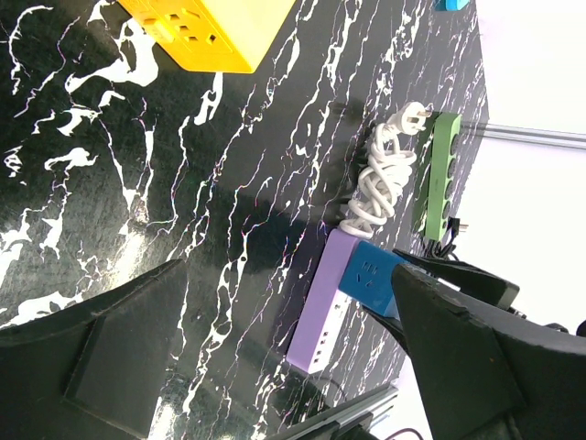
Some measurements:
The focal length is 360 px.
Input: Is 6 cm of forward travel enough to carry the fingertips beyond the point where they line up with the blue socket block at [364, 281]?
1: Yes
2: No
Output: 2: No
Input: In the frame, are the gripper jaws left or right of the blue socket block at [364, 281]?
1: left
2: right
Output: 1: left
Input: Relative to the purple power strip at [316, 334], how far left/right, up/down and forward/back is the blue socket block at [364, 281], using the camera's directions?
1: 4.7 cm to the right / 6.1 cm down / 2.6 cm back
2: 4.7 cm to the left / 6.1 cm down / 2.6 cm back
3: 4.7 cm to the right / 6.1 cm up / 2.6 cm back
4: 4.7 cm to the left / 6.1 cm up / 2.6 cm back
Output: 3: 4.7 cm to the right / 6.1 cm up / 2.6 cm back
